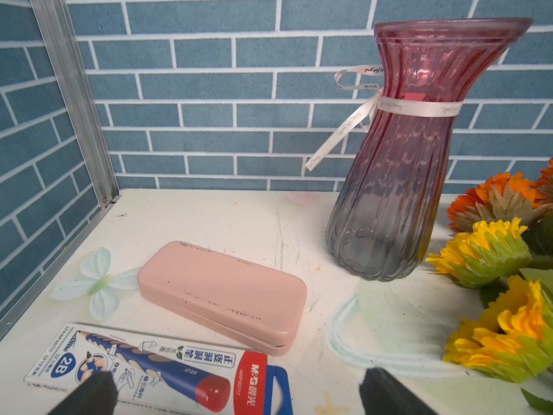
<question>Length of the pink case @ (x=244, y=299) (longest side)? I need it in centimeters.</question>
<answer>Around 15.9 cm, longest side.</answer>
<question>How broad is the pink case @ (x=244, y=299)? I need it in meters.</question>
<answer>My estimate is 0.071 m.</answer>
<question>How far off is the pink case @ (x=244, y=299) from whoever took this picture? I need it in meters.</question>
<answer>The pink case @ (x=244, y=299) sits about 0.234 m away.</answer>
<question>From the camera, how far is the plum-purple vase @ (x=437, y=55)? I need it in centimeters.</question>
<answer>Its depth is about 17.7 cm.</answer>
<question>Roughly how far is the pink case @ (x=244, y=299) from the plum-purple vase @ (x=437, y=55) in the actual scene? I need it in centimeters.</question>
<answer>Estimated: 22.1 cm.</answer>
